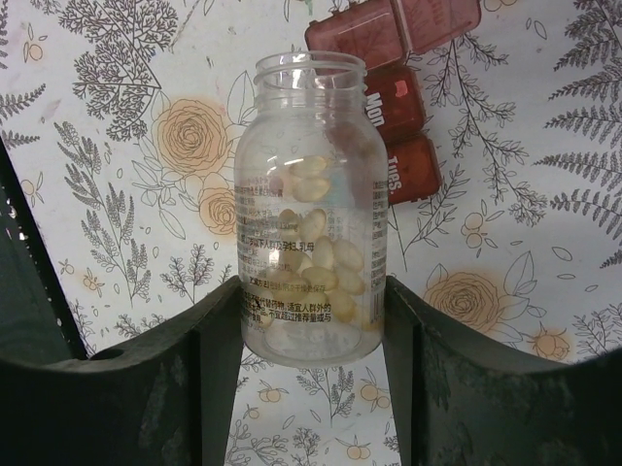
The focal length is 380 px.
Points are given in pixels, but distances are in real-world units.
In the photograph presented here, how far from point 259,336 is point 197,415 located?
3.5cm

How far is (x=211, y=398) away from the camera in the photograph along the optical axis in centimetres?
9.7

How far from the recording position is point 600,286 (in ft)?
0.658

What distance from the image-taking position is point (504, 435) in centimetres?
5.5

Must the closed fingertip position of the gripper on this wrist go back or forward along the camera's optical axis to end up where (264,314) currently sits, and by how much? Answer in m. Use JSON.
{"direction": "back", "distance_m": 0.034}

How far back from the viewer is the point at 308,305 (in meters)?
0.111

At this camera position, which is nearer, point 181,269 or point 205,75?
point 205,75

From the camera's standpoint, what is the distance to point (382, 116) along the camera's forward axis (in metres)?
0.162

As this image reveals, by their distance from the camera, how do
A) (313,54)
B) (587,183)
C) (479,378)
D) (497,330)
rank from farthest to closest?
1. (497,330)
2. (587,183)
3. (313,54)
4. (479,378)

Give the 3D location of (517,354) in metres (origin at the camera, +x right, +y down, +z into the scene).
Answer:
(0.040, 0.023, 0.074)

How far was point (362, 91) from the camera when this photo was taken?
0.118 metres

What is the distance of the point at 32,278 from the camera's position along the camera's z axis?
23.2cm

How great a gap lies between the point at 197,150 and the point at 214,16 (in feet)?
0.215

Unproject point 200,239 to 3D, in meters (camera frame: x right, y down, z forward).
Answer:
(-0.064, 0.001, 0.215)

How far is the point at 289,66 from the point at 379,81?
2.49 inches

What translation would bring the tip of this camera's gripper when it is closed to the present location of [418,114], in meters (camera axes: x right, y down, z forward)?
(0.046, -0.072, 0.012)

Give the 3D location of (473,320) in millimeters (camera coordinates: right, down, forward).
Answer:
(89, 47, 213)

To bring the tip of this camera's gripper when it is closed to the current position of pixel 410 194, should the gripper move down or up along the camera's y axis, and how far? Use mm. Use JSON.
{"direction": "up", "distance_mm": 38}

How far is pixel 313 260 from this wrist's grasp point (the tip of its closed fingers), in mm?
42

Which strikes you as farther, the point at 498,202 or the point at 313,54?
the point at 498,202

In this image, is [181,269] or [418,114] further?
[181,269]

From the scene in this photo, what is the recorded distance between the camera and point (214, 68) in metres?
0.189

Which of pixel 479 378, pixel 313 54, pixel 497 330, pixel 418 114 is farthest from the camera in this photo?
pixel 497 330

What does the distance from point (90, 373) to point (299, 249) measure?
0.067m

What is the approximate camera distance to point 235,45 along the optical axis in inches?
7.27

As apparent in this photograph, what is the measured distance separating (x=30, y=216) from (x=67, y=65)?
0.091 meters

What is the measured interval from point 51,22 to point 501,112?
22.8cm
